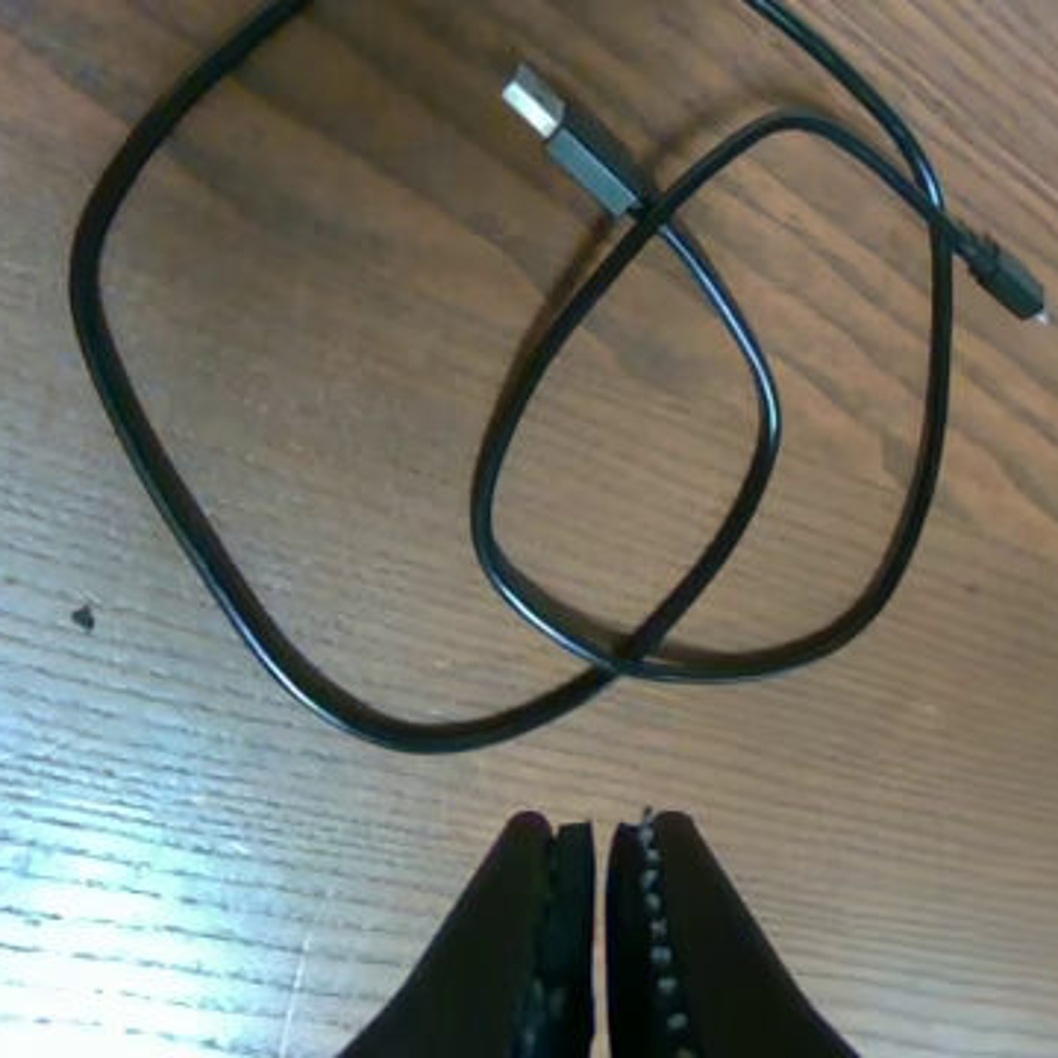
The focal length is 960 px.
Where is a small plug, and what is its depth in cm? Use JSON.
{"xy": [586, 148], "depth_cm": 19.0}
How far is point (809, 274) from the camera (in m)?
0.23
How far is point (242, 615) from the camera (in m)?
0.18
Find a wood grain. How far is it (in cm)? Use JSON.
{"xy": [24, 847], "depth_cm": 17.7}
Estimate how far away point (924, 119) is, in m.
0.23
